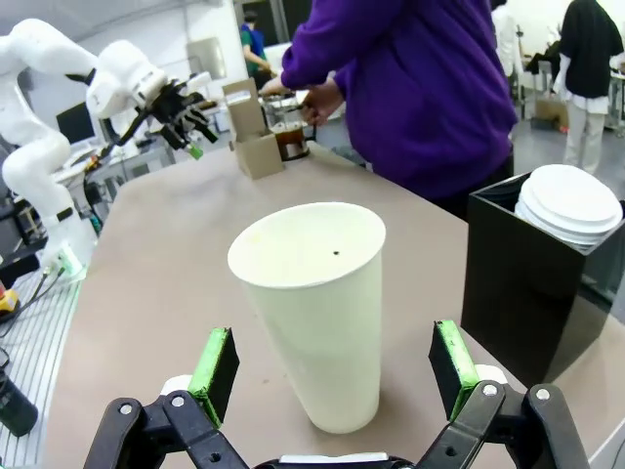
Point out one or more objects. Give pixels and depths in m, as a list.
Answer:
- black box [532,304]: 0.222 m

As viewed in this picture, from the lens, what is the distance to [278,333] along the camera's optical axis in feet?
0.626

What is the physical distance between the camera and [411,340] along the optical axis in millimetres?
325

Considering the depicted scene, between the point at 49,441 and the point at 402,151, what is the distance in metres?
0.672

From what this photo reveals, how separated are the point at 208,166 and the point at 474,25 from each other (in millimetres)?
784

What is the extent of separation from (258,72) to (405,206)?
4.548 meters

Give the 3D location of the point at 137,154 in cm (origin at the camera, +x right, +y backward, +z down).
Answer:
(-118.6, -216.4, -60.0)

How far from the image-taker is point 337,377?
8.16 inches

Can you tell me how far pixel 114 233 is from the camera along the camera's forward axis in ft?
2.327

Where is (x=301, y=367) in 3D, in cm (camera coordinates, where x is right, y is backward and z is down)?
(-0.7, -20.5, 7.5)

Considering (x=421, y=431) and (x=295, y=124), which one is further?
(x=295, y=124)

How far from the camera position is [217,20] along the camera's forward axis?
17.993 ft

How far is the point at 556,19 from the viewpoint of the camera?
3463mm

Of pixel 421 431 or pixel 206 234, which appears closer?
pixel 421 431

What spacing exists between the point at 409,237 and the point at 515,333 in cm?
24.6

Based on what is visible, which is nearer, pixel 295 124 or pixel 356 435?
pixel 356 435

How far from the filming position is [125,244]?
2.117ft

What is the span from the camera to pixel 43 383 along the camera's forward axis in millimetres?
528
